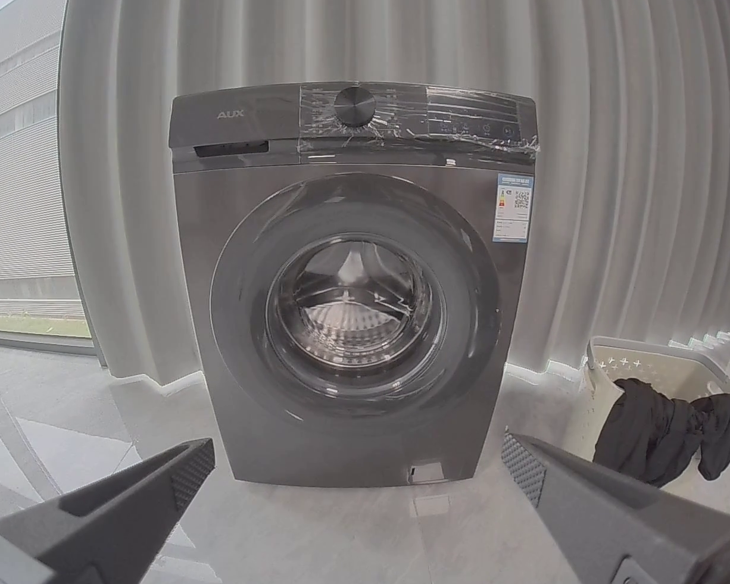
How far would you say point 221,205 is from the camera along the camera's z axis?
448mm

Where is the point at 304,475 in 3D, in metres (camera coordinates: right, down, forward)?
(-0.138, 0.431, 0.656)

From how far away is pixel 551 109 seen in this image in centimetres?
84.0

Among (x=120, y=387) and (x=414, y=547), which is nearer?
(x=414, y=547)

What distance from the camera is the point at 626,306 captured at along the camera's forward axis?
106.4 cm

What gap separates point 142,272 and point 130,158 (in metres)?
0.362

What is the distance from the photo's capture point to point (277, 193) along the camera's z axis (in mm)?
416

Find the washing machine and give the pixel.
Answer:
(352, 282)

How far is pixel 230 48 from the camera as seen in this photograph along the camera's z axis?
2.255ft

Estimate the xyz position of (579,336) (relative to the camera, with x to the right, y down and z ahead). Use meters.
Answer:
(0.856, 0.178, 1.092)

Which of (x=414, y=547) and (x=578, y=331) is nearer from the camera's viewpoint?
(x=414, y=547)

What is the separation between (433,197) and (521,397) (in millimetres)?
896

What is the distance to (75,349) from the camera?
1128mm

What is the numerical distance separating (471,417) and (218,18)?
124.0 centimetres

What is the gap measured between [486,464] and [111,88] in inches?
60.98

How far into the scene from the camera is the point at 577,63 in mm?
739

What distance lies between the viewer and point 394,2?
678mm

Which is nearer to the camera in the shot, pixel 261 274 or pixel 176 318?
pixel 261 274
